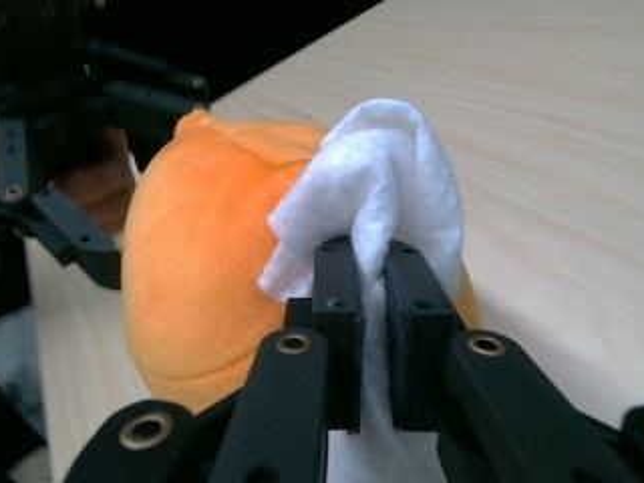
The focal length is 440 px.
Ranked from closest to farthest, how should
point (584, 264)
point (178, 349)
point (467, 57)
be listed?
point (178, 349) → point (584, 264) → point (467, 57)

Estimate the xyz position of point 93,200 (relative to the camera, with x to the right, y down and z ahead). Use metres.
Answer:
(-0.112, -0.020, 0.213)

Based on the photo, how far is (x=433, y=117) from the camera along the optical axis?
34.7cm

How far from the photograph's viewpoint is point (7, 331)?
1.496 m

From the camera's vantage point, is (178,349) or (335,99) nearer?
(178,349)

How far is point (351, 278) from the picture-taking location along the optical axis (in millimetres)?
84

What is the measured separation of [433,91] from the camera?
0.376m

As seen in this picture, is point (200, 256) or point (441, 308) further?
point (200, 256)

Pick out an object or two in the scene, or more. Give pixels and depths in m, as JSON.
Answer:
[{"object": "white wipe", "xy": [381, 208], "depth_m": 0.100}, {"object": "plush ball", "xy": [196, 270], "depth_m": 0.102}]

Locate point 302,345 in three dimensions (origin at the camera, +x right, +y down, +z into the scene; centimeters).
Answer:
(-0.3, 1.7, 7.0)

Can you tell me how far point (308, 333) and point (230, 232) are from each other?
4.3cm

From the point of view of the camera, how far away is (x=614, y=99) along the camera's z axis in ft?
0.960

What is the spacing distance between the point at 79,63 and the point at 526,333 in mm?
239

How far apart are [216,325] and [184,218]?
0.031 meters

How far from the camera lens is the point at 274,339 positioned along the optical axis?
7.0 centimetres

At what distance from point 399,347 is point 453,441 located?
18 millimetres

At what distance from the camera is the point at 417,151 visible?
0.123 metres

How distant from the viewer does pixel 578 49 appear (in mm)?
351
